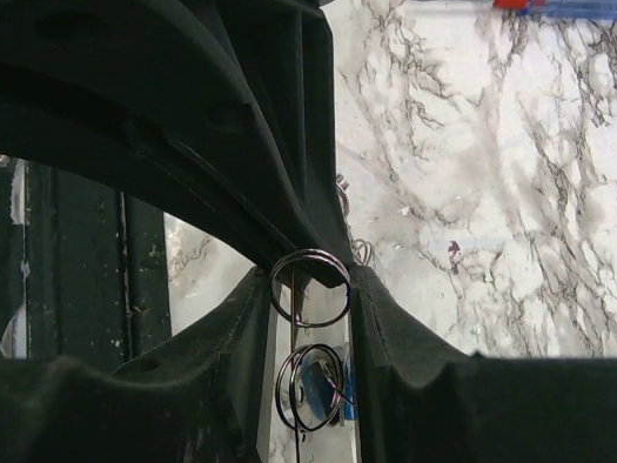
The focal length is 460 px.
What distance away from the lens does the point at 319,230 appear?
0.127 metres

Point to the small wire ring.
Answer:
[309,321]

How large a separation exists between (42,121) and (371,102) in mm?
307

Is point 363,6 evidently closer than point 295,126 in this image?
No

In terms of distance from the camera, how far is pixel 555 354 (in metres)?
0.331

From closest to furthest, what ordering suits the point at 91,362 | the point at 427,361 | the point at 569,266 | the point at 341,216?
the point at 427,361 < the point at 341,216 < the point at 91,362 < the point at 569,266

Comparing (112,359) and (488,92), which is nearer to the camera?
(112,359)

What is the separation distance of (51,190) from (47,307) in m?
0.081

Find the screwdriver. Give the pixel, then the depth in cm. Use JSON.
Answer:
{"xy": [543, 4], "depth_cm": 36.3}

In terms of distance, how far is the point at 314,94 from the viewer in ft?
0.438

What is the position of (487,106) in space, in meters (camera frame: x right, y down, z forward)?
(0.145, -0.101, 0.361)

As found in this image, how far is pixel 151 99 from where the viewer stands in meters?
0.074

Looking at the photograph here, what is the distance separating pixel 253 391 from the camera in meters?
0.092

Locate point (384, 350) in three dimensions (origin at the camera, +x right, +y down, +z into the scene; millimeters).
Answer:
(13, 20, 78)

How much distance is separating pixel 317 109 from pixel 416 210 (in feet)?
0.738

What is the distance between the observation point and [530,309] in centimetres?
33.5

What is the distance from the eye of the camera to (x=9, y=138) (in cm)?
8.0

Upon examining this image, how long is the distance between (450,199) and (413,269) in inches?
2.46

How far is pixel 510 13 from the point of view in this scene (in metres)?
0.376
